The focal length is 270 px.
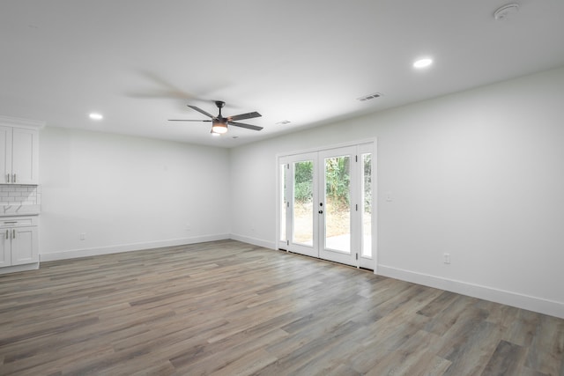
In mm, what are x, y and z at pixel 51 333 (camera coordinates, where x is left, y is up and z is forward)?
(2223, -1403, 2607)

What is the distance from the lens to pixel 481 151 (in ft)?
11.3

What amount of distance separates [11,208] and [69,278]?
1.84 m

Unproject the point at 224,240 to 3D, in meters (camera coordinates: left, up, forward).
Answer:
(1.63, -1.49, 7.62)

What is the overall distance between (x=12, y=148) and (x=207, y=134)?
134 inches

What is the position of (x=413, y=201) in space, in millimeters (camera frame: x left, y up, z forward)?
(-1996, -200, 4094)

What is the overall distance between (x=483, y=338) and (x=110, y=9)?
4.19 meters

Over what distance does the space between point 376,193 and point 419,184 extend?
0.68m

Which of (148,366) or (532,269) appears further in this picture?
(532,269)

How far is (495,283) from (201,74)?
4356mm

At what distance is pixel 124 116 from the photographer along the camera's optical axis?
477cm

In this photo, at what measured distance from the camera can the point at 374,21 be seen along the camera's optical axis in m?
2.18

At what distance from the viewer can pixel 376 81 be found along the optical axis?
3326mm

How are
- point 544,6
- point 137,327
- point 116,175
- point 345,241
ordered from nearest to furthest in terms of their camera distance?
point 544,6, point 137,327, point 345,241, point 116,175

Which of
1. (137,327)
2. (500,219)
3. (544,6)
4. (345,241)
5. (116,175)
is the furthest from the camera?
(116,175)

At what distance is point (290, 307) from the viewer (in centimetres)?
318

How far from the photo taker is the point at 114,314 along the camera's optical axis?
301 cm

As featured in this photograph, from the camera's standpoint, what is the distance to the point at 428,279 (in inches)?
153

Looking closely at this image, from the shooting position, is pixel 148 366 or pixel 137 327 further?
pixel 137 327

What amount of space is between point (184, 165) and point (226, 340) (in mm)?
5506

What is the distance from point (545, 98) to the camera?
304 centimetres

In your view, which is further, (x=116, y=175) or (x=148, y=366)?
(x=116, y=175)

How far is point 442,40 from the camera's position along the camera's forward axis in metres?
2.42
